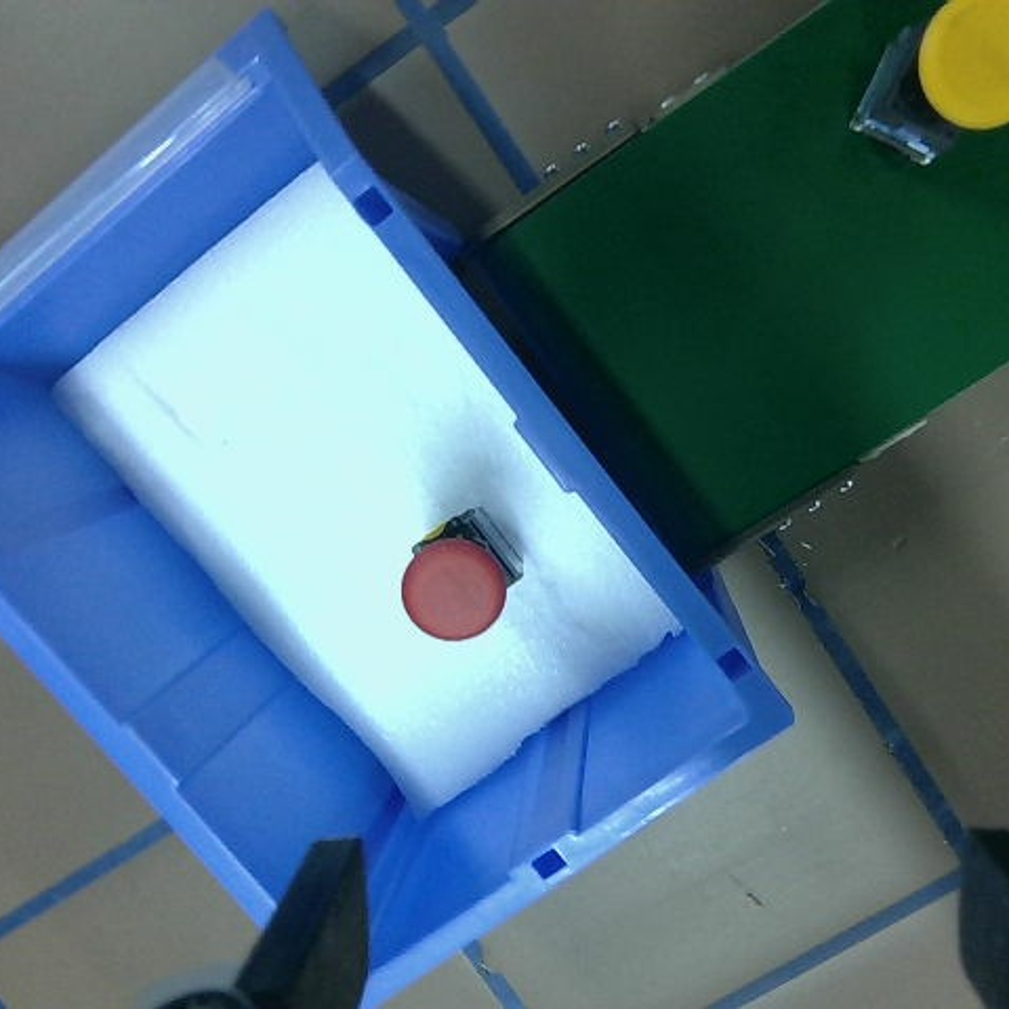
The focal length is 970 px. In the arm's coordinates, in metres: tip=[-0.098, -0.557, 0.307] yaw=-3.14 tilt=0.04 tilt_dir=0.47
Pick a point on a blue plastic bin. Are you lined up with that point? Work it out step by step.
Blue plastic bin: at (24, 516)
Going straight down, the gripper lands at: (636, 544)
Gap right in the image ≈ -0.229 m
Gap up in the image ≈ 0.031 m
Image right, in the arm's axes = (cos(yaw), sin(yaw)) = (cos(-3.14), sin(-3.14)) = (-1.000, -0.002)
Image up, in the arm's axes = (-sin(yaw), cos(yaw)) = (0.002, -1.000)
Move = gap right * image right + gap up * image up = -0.229 * (-1.000, -0.002) + 0.031 * (0.002, -1.000) = (0.229, -0.031) m
Target = tip + move = (-0.098, -0.557) + (0.229, -0.031) = (0.131, -0.588) m
Distance to move = sqrt(0.229^2 + (-0.031)^2) = 0.231 m
Lined up (within 0.02 m)? 0.231 >= 0.02, so no
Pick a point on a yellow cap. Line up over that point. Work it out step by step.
Yellow cap: at (986, 51)
Going straight down, the gripper lands at: (636, 544)
Gap right in the image ≈ 0.106 m
Gap up in the image ≈ 0.172 m
Image right, in the arm's axes = (cos(yaw), sin(yaw)) = (cos(-3.14), sin(-3.14)) = (-1.000, -0.002)
Image up, in the arm's axes = (-sin(yaw), cos(yaw)) = (0.002, -1.000)
Move = gap right * image right + gap up * image up = 0.106 * (-1.000, -0.002) + 0.172 * (0.002, -1.000) = (-0.106, -0.172) m
Target = tip + move = (-0.098, -0.557) + (-0.106, -0.172) = (-0.204, -0.729) m
Distance to move = sqrt((-0.106)^2 + (-0.172)^2) = 0.202 m
Lined up before the move (within 0.02 m)? 0.202 >= 0.02, so no
